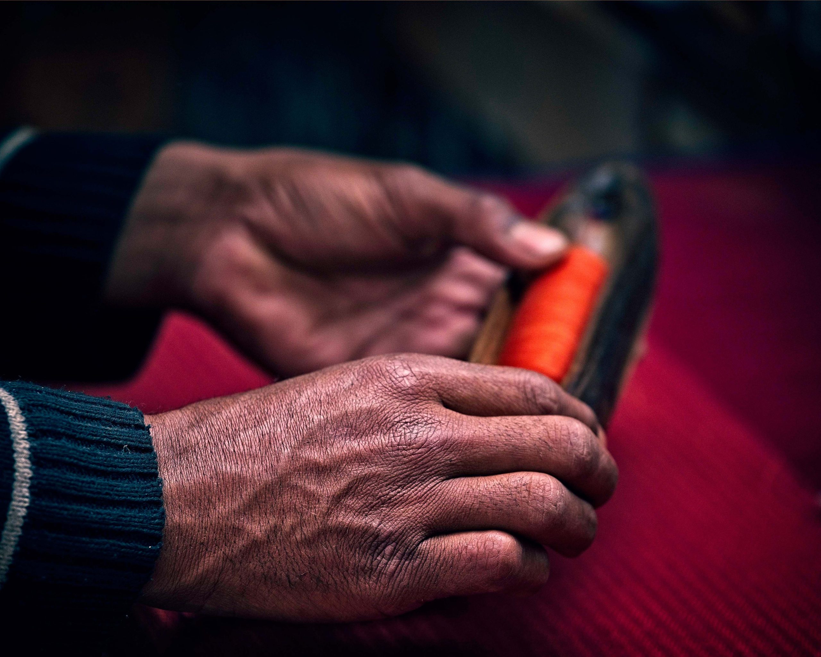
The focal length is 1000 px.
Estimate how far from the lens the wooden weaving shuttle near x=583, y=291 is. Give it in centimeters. About 39.0 cm from the camera.
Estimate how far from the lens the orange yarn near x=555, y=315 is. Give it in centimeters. About 37.3 cm from the camera.
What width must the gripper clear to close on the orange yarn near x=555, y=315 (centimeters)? Approximately 2.6 cm.
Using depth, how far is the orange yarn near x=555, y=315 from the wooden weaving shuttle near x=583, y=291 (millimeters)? Straight line: 24 mm.
